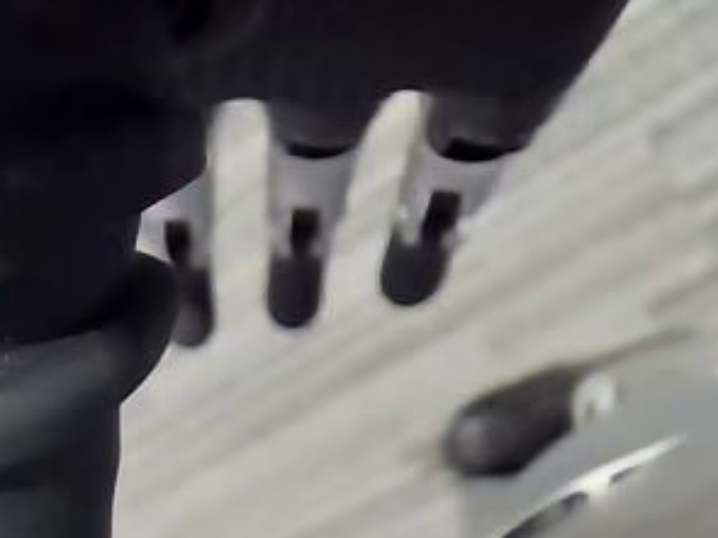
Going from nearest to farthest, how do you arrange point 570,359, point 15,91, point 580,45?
point 15,91 → point 580,45 → point 570,359

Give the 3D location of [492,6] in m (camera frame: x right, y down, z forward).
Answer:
(0.019, -0.039, 0.126)

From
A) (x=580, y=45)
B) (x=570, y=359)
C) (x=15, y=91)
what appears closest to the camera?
(x=15, y=91)

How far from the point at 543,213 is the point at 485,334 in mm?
105

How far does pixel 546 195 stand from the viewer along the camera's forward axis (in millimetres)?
633

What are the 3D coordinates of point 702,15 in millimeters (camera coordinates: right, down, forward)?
(246, -179, 629)

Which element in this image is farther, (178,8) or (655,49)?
(655,49)

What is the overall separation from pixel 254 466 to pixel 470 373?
0.21 m

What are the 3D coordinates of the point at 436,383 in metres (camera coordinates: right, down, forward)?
(0.065, 0.098, 0.632)

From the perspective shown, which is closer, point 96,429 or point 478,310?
point 96,429

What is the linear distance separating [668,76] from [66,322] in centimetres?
63.5

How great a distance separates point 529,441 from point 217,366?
28.3 cm

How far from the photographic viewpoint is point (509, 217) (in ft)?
2.09

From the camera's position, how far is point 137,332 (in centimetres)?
6.7

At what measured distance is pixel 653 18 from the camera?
635mm

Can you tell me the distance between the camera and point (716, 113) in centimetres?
61.6

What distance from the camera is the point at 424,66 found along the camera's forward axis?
130 mm

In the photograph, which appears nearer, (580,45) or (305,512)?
(580,45)

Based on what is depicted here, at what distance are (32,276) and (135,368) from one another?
0.051 feet

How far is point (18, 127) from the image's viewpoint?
0.05m

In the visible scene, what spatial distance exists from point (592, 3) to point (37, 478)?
10.7 cm

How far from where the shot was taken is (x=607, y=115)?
632 mm

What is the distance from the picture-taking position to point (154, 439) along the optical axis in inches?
27.01
